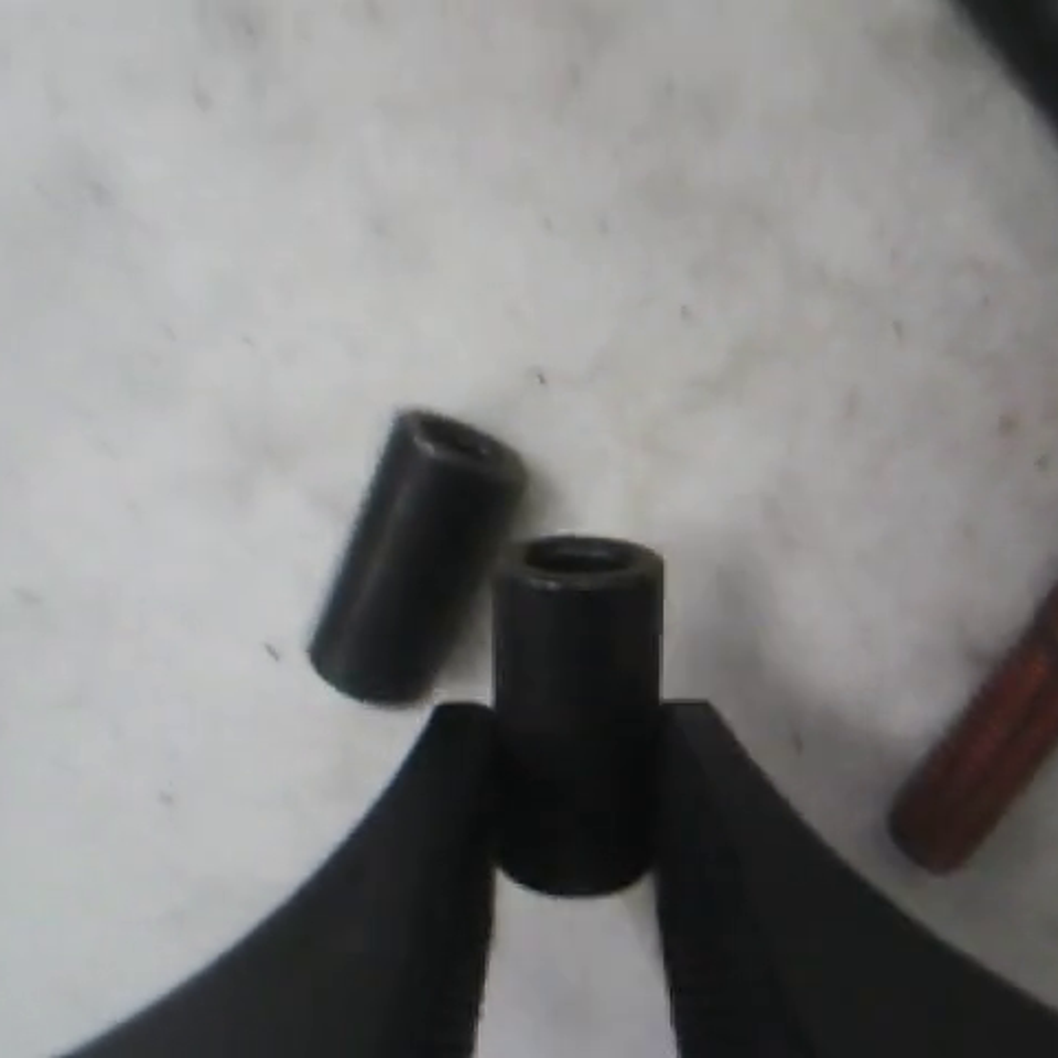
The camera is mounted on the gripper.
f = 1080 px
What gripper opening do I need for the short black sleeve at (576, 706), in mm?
17 millimeters
